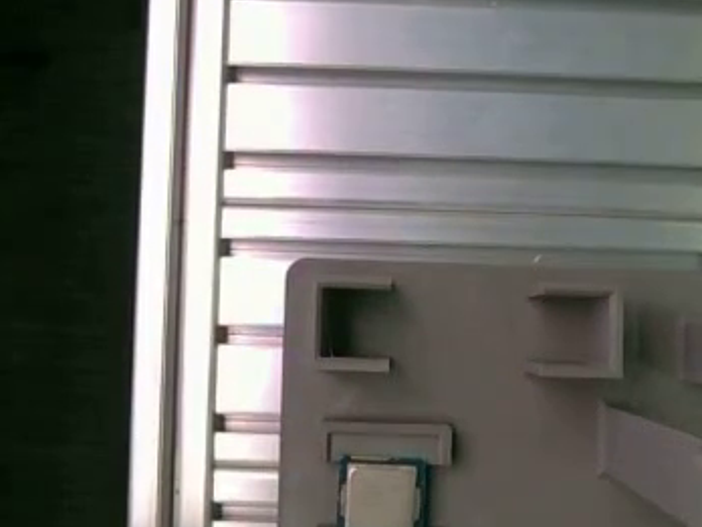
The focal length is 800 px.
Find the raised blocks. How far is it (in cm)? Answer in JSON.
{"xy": [388, 445], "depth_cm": 34.7}
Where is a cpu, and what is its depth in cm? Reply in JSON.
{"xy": [380, 501], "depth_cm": 34.2}
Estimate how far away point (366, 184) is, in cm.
36.8
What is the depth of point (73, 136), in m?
1.226
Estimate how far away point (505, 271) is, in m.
0.359
